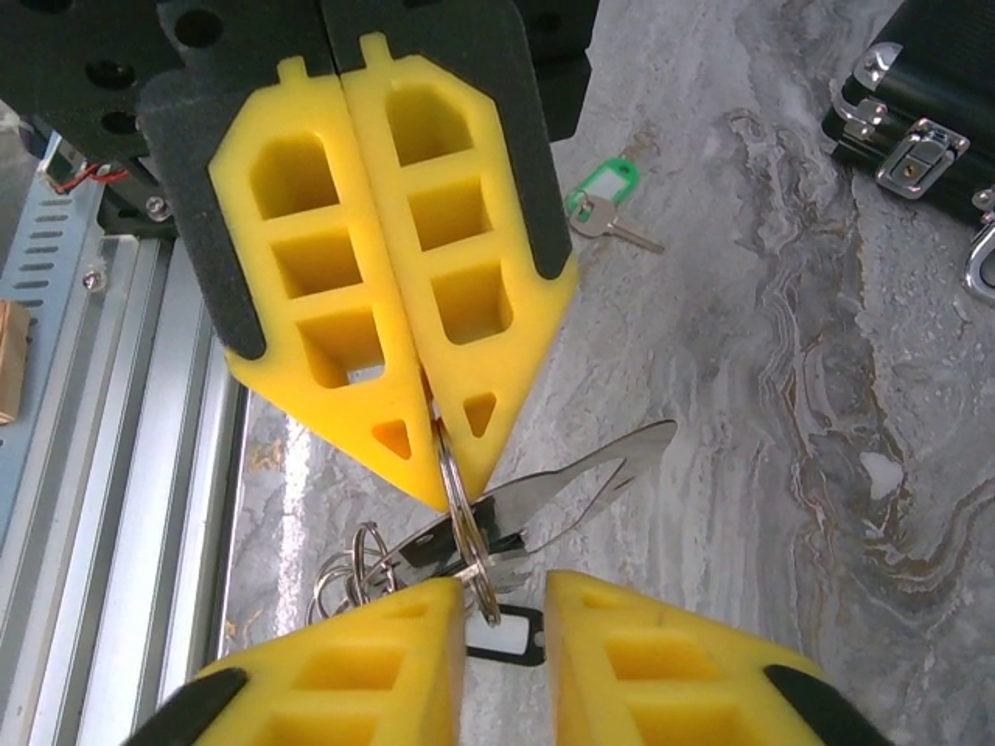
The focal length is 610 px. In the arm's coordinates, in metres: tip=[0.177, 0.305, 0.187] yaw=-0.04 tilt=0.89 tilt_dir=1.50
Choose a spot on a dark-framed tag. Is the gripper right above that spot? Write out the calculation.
Dark-framed tag: pixel (521, 641)
Where the gripper would land: (495, 642)
Error right in the picture ~ 0.010 m
Error up in the picture ~ 0.000 m
Picture right, in the arm's axes = (cos(yaw), sin(yaw)) = (cos(-0.04), sin(-0.04)) = (0.999, -0.040)
Picture up, in the arm's axes = (-sin(yaw), cos(yaw)) = (0.040, 0.999)
Move = error right * picture right + error up * picture up = 0.010 * (0.999, -0.040) + 0.000 * (0.040, 0.999) = (0.010, 0.000) m
New position = tip + move = (0.177, 0.305) + (0.010, 0.000) = (0.187, 0.305) m
Distance to move = sqrt(0.010**2 + 0.000**2) = 0.010 m
Lined up (within 0.02 m)? 0.010 < 0.02, so yes
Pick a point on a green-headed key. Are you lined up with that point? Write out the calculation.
Green-headed key: pixel (603, 190)
Where the gripper would land: (495, 642)
Error right in the picture ~ 0.064 m
Error up in the picture ~ 0.229 m
Picture right, in the arm's axes = (cos(yaw), sin(yaw)) = (cos(-0.04), sin(-0.04)) = (0.999, -0.040)
Picture up, in the arm's axes = (-sin(yaw), cos(yaw)) = (0.040, 0.999)
Move = error right * picture right + error up * picture up = 0.064 * (0.999, -0.040) + 0.229 * (0.040, 0.999) = (0.073, 0.226) m
New position = tip + move = (0.177, 0.305) + (0.073, 0.226) = (0.250, 0.531) m
Distance to move = sqrt(0.073**2 + 0.226**2) = 0.237 m
Lined up (within 0.02 m)? 0.237 >= 0.02, so no
